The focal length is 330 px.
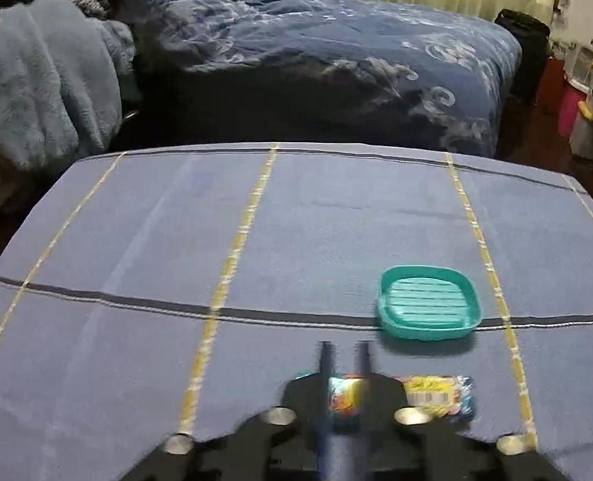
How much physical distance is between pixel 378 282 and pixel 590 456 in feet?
0.51

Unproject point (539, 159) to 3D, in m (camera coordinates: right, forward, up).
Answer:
(1.261, 1.370, 0.466)

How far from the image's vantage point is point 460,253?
191 millimetres

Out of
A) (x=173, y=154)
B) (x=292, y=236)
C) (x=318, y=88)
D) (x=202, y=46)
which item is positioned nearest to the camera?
(x=292, y=236)

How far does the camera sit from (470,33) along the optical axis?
47.9 centimetres

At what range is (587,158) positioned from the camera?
4.367ft

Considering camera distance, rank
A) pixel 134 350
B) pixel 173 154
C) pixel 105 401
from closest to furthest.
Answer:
1. pixel 105 401
2. pixel 134 350
3. pixel 173 154

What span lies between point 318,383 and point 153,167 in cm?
25.3

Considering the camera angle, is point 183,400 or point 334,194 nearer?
point 183,400

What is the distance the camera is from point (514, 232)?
0.677 ft

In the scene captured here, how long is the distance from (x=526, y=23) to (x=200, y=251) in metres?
2.71

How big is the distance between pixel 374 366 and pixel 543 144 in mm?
2065

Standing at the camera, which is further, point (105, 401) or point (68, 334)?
point (68, 334)

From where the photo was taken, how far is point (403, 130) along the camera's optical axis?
373 mm

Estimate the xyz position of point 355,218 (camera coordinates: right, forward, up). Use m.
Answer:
(0.039, 0.216, 0.015)

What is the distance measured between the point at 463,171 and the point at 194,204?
227 mm

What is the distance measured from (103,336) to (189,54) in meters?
0.50

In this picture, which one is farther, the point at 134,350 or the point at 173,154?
the point at 173,154

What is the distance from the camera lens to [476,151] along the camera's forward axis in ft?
1.13

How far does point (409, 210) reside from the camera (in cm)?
22.3

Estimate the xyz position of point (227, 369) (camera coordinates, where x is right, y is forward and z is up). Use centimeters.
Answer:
(-3.3, 14.2, -5.8)

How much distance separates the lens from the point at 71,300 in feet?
0.56

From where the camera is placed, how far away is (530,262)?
0.606ft
